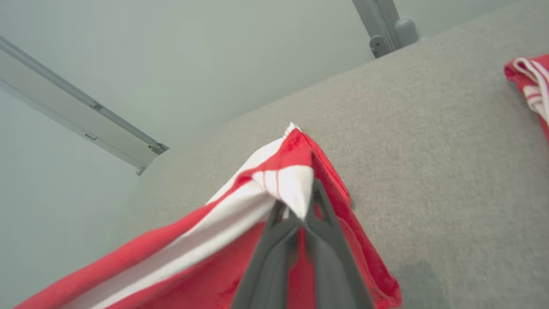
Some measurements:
Estimate how far from the lens the point at <171, 130> is. [centimeters] Tell me briefly. I'd say 110.7 centimetres.
camera-to-point at <60, 82> minus camera-to-point at <525, 242> (centimeters)? Tell me briefly. by 86.9 centimetres
I'm wondering how far the point at <143, 129> is from the point at <125, 45>. [centimeters] Tell me briefly. It's about 41.2 centimetres.
